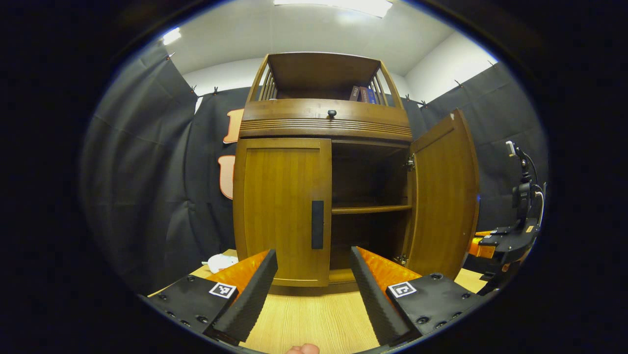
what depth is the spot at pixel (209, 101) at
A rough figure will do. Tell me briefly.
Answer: Close to 98 cm.
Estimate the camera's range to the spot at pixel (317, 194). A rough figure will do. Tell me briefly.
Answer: 42 cm or so.
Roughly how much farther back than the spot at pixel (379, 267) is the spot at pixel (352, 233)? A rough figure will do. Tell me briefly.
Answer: 67 cm, approximately.
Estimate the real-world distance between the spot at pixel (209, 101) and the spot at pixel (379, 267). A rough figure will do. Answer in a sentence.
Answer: My estimate is 154 cm.
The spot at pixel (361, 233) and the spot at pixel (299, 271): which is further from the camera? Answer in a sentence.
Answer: My answer is the spot at pixel (361, 233).
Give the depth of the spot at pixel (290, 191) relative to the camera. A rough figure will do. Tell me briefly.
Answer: About 42 cm from the camera.
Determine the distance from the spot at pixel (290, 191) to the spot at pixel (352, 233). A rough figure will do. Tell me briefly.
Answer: Best guess: 53 cm.
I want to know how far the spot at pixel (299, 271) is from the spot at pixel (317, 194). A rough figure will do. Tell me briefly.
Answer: roughly 28 cm
